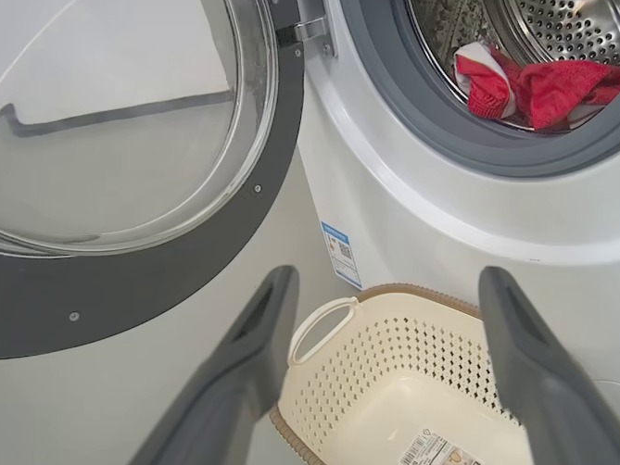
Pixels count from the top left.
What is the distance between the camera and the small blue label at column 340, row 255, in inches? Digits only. 28.0
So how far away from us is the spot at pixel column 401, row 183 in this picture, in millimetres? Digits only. 512
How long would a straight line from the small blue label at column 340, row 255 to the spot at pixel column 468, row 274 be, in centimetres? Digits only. 26.8
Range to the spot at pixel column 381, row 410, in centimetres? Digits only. 56.9
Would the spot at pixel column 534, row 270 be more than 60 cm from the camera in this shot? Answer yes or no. no
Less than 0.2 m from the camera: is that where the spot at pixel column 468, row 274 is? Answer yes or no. no
